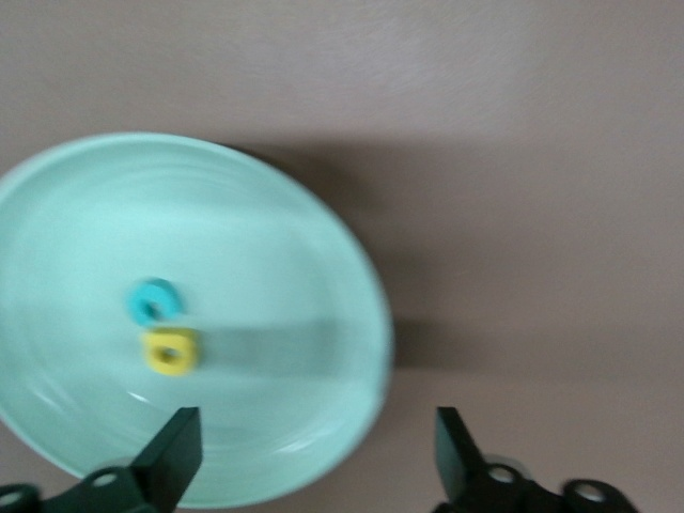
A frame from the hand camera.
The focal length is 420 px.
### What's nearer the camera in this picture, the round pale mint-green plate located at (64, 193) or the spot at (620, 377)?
The round pale mint-green plate located at (64, 193).

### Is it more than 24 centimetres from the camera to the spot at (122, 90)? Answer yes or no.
No.

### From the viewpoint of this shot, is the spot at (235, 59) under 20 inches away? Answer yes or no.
Yes.

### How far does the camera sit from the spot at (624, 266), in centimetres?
Roughly 20.8 centimetres.

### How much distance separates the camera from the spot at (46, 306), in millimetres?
Roughly 202 millimetres.

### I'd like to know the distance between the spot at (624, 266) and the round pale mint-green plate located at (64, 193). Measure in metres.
Roughly 0.267 metres.

